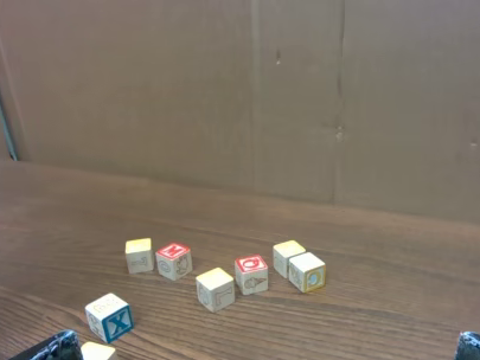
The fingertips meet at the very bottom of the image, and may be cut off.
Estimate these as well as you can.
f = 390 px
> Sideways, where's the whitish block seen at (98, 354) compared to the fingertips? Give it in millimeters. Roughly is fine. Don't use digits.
left by one hundred thirty-six millimetres
